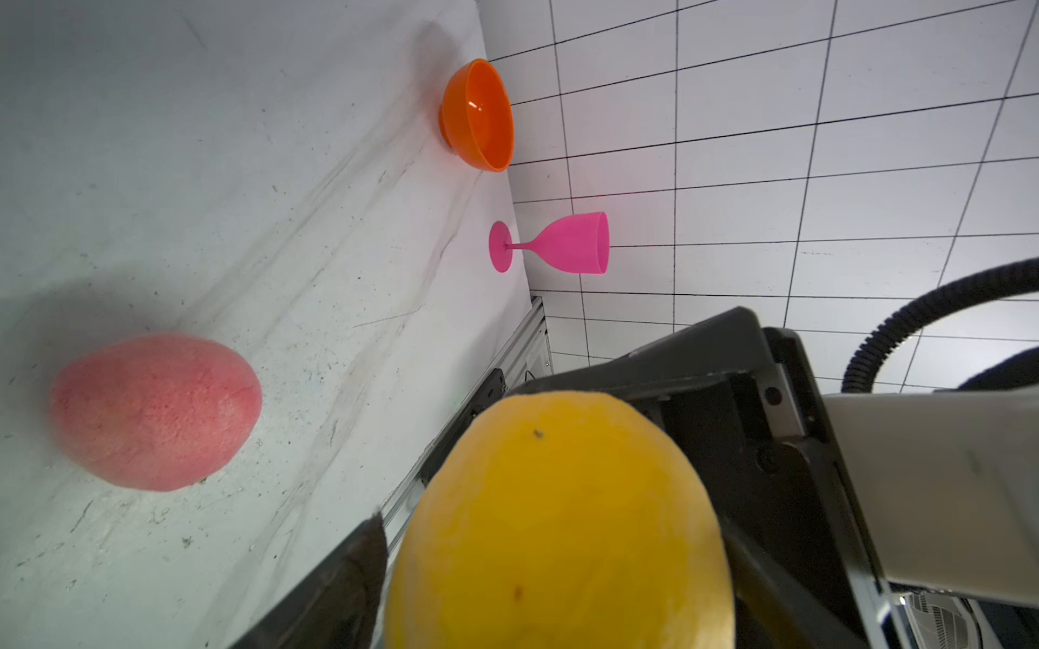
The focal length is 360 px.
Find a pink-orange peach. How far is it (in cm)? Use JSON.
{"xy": [157, 402], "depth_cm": 16.5}
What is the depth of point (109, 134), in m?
0.190
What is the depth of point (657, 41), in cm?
47.5
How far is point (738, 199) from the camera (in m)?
0.529
